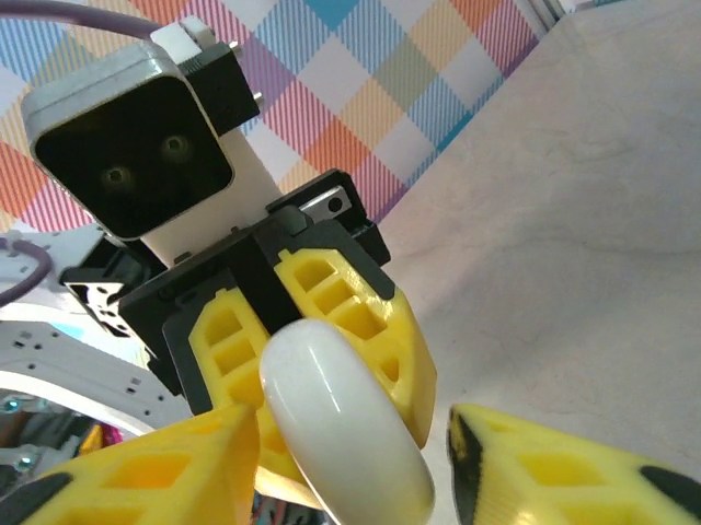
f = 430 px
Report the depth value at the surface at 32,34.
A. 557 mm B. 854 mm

A

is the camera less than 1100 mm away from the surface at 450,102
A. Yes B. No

A

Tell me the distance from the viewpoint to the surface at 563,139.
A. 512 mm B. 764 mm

A

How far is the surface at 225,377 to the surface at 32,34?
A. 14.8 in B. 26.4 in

B

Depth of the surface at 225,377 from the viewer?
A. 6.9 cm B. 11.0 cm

B

